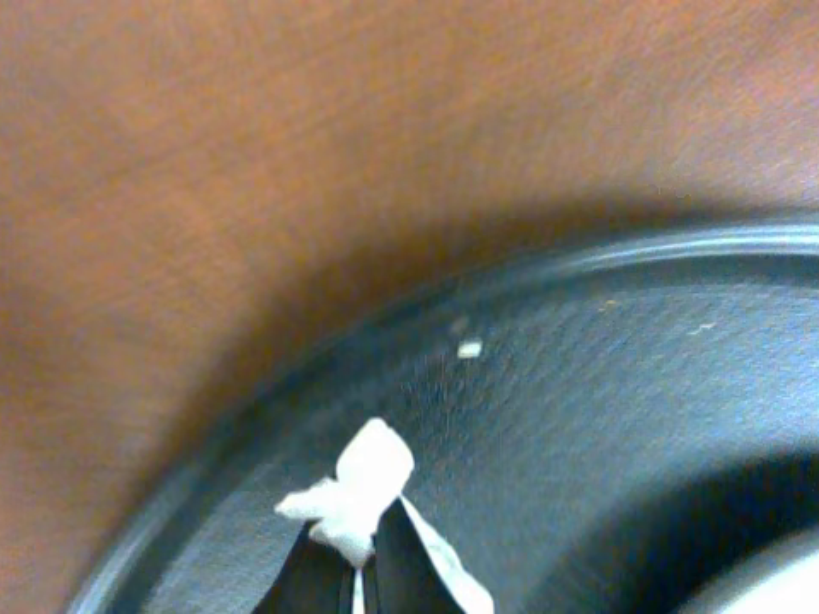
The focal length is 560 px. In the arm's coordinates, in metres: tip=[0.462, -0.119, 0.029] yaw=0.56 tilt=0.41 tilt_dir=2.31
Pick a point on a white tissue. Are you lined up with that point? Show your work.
White tissue: at (347, 502)
Going straight down, the gripper lands at: (372, 447)
Error right in the image ≈ -0.001 m
Error up in the image ≈ 0.006 m (measured parallel to the ground, though from here the point appears below the landing spot)
Image right, in the arm's axes = (cos(yaw), sin(yaw)) = (cos(0.56), sin(0.56)) = (0.847, 0.531)
Image up, in the arm's axes = (-sin(yaw), cos(yaw)) = (-0.531, 0.847)
Move = error right · image right + error up · image up = -0.001 · (0.847, 0.531) + 0.006 · (-0.531, 0.847) = (-0.004, 0.005) m
Target = tip + move = (0.462, -0.119) + (-0.004, 0.005) = (0.458, -0.114) m
Distance to move = √((-0.004)² + 0.005²) = 0.006 m
Lined up (within 0.02 m)? 0.006 < 0.02, so yes
